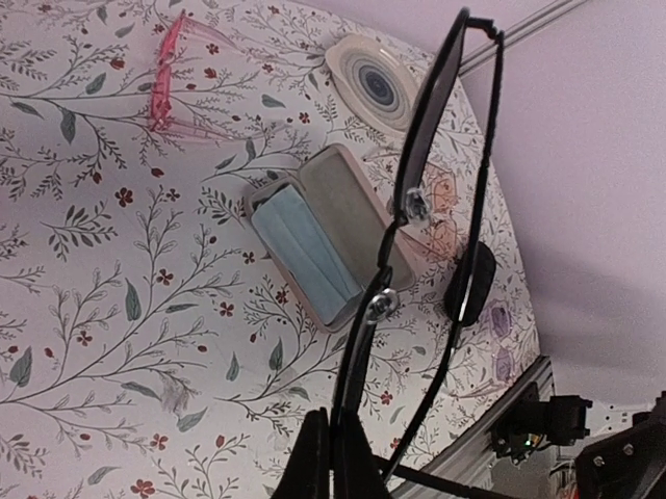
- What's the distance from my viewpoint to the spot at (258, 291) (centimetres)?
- That's 32.8 cm.
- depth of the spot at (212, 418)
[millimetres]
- About 270 mm from the camera.
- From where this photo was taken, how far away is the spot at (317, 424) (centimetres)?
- About 8.1 cm from the camera.
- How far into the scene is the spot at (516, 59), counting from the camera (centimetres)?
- I'd estimate 67.4 cm.
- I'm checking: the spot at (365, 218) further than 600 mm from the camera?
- No.
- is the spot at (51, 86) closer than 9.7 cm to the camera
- No.
